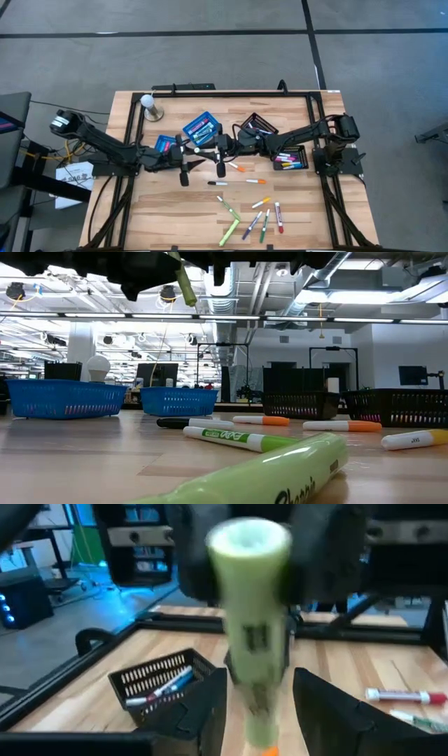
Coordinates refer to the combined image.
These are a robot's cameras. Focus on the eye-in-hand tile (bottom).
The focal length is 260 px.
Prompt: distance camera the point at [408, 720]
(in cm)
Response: Roughly 36.0 cm.

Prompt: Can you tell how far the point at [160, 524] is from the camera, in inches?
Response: Around 5.6 in.

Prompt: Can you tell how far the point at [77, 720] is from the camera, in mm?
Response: 417 mm or so.

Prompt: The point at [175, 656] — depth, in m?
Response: I'd estimate 0.494 m.

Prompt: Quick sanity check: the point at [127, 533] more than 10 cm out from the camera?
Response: Yes.

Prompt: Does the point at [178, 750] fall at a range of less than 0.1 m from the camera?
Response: Yes.

